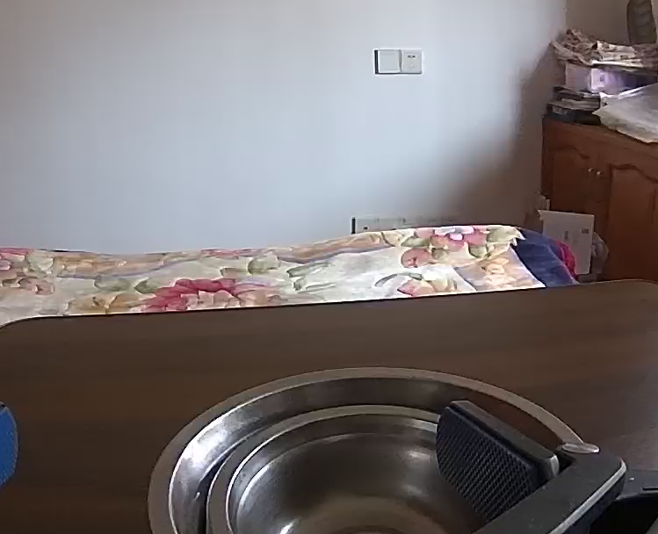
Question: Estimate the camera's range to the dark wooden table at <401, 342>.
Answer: 1.8 feet

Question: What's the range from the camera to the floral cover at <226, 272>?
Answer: 4.9 feet

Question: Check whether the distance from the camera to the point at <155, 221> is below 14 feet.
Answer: Yep

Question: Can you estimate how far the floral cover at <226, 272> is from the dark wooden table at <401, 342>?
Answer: 3.2 feet

